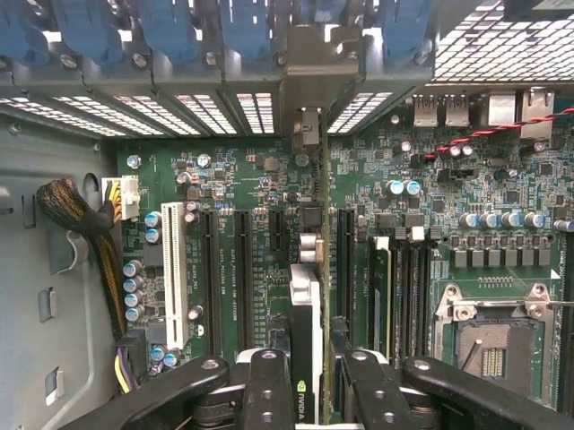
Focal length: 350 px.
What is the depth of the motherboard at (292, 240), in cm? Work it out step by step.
Actual span ≈ 27.5 cm
Edge pixels: (122, 225), (564, 264)
Span in the image = √((564 − 122)² + (264 − 225)²) = 444 px
Depth = focal length × actual span / span in the image = 350 × 27.5 / 444 = 21.7 cm
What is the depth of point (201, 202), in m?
0.212
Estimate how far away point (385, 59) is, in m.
0.102
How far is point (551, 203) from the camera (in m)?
0.216
